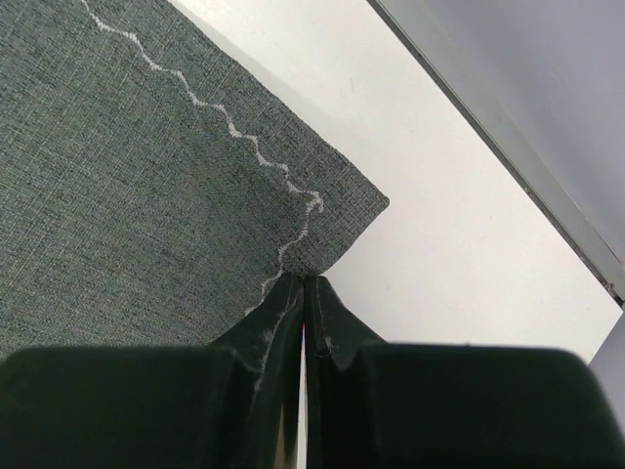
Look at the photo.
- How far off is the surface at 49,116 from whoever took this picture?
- 12.5 cm
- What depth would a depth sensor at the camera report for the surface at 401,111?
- 19.8 cm
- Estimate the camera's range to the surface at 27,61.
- 12.0 cm
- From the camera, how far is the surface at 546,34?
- 20.2 cm
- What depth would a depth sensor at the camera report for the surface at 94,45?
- 12.4 cm
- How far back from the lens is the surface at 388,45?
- 18.4 cm
